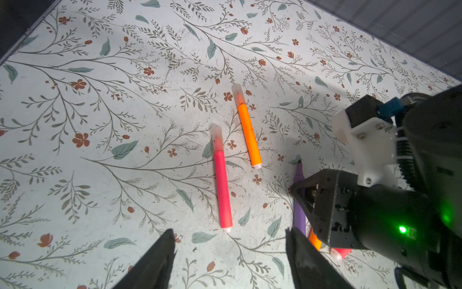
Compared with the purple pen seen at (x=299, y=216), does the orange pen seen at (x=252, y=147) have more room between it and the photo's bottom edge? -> yes
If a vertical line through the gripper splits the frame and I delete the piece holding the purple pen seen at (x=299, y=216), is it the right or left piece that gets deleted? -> right
